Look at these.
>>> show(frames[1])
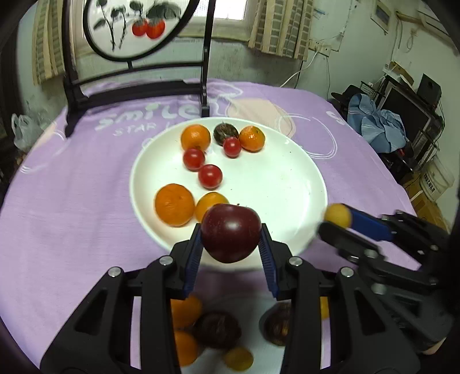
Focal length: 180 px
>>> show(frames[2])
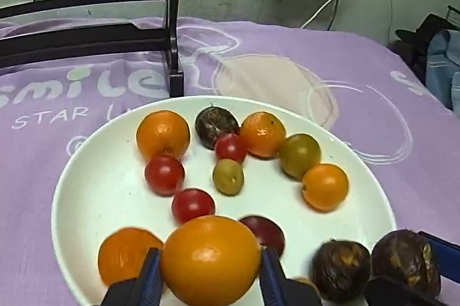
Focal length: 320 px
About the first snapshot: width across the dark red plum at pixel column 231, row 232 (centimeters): 3.6
